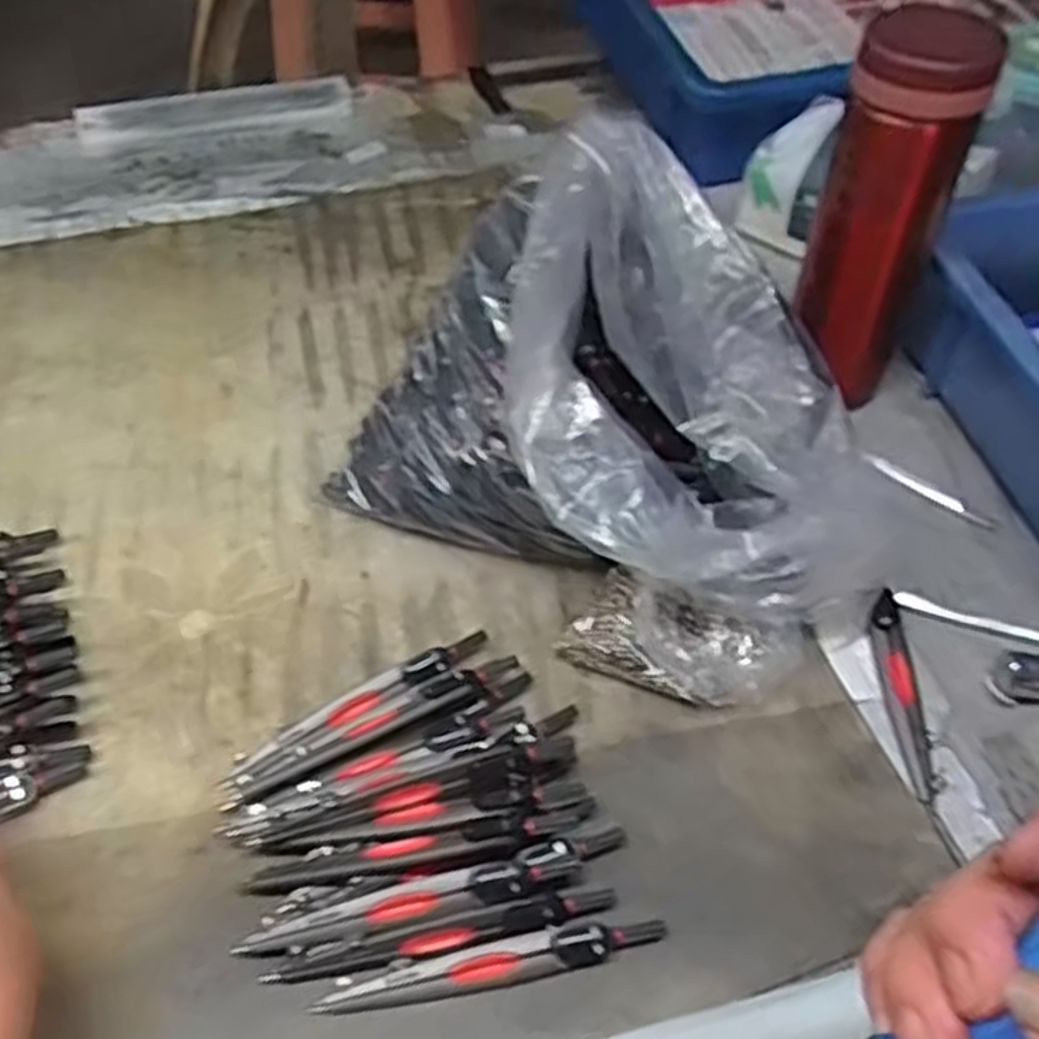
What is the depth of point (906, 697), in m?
0.45
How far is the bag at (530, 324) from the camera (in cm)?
44.0
